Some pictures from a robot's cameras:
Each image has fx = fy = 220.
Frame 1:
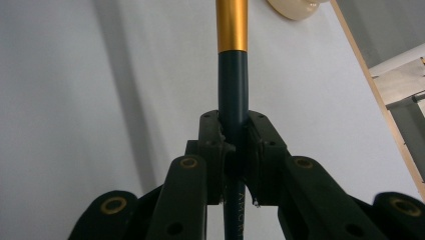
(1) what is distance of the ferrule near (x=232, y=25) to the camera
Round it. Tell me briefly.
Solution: 8 centimeters, roughly.
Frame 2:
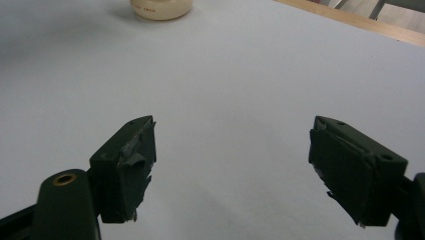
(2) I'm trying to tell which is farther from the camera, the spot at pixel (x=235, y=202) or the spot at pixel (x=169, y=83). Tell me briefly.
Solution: Looks like the spot at pixel (x=169, y=83).
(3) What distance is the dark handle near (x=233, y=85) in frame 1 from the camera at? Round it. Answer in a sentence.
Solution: That's 8 centimeters.
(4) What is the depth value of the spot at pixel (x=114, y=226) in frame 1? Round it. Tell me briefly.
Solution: About 5 centimeters.
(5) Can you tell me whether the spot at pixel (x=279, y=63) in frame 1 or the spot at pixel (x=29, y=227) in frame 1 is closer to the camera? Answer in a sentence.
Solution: The nearer one is the spot at pixel (x=29, y=227) in frame 1.
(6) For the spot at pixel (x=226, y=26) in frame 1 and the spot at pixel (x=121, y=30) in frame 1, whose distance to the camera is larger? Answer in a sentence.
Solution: The spot at pixel (x=121, y=30) in frame 1 is the more distant one.
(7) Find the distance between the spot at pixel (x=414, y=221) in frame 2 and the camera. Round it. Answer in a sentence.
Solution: That's 6 centimeters.
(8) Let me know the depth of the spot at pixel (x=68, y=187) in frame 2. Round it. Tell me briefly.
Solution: Approximately 6 centimeters.
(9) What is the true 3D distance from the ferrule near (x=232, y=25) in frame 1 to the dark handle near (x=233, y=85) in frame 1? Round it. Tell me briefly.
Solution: About 2 centimeters apart.
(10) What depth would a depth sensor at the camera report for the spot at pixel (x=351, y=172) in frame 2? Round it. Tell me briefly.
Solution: Looks like 7 centimeters.
